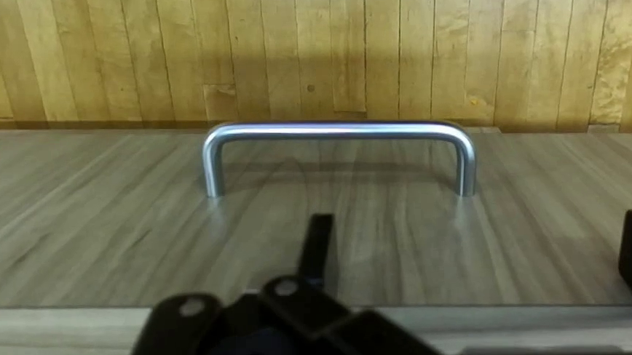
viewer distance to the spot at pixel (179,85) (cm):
97.5
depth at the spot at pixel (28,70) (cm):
99.4
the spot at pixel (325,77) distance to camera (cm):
94.1
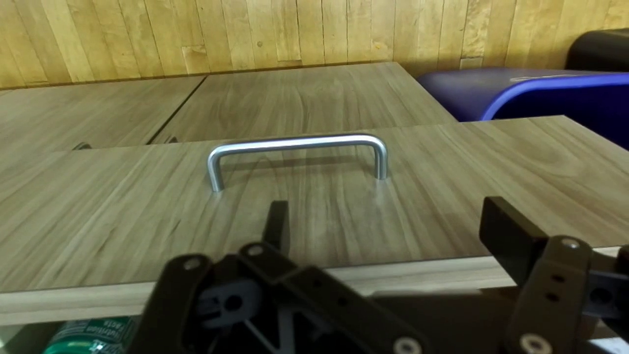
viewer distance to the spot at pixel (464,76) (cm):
72.0
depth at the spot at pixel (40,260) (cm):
17.0
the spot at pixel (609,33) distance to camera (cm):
84.3
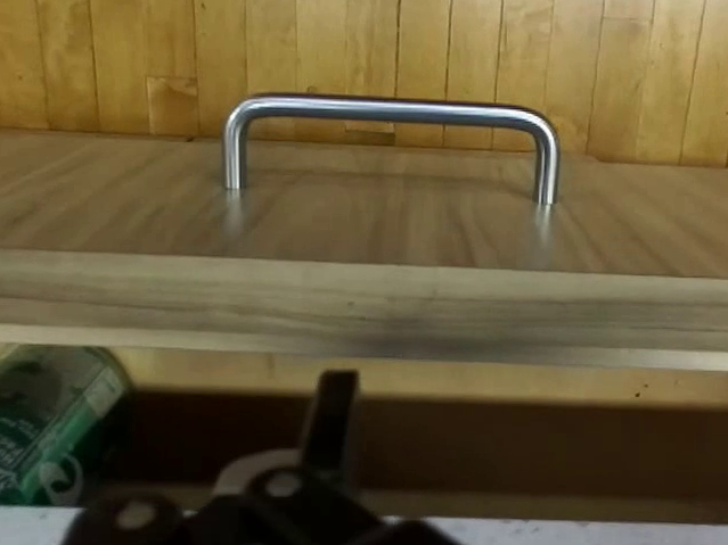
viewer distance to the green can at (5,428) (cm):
25.5
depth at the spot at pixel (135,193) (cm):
25.9
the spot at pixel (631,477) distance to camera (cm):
32.4
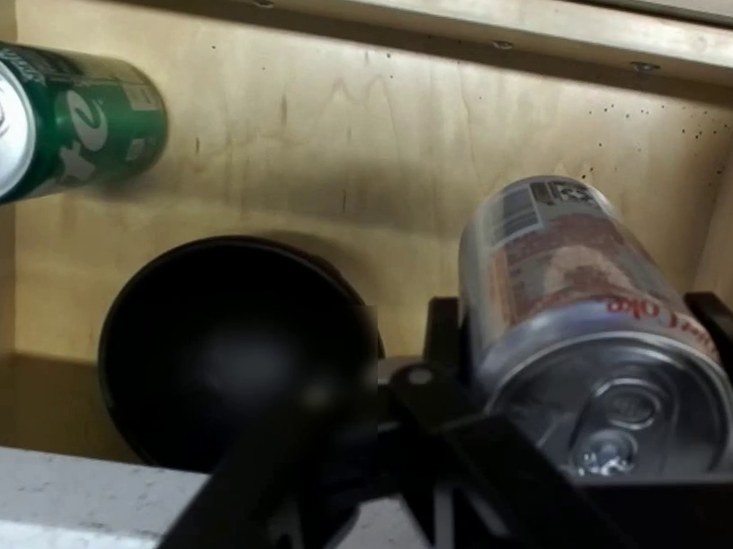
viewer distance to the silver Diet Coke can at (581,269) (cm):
14.0
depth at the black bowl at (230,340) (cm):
32.0
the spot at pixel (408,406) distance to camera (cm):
11.6
